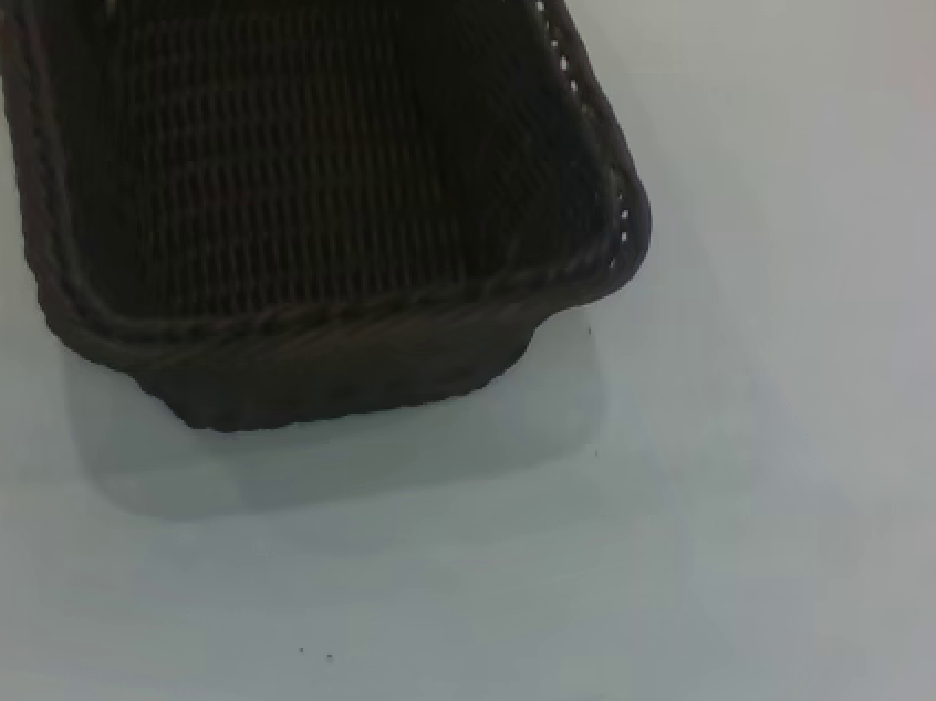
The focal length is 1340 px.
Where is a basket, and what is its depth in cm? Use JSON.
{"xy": [319, 175], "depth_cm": 55.8}
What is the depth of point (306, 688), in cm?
45.1
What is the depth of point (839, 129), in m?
0.596
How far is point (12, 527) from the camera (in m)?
0.474
